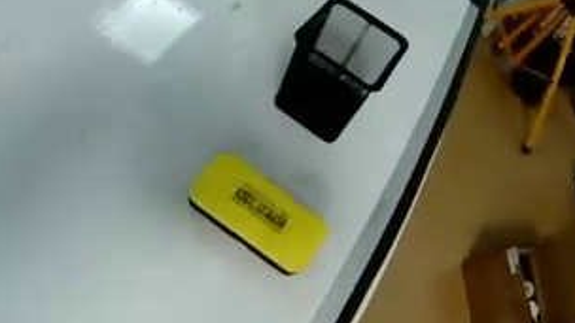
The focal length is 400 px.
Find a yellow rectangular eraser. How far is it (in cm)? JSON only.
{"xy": [244, 203], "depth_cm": 31.1}
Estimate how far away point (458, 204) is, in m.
1.346
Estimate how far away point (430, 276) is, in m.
1.220
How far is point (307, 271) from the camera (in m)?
0.328
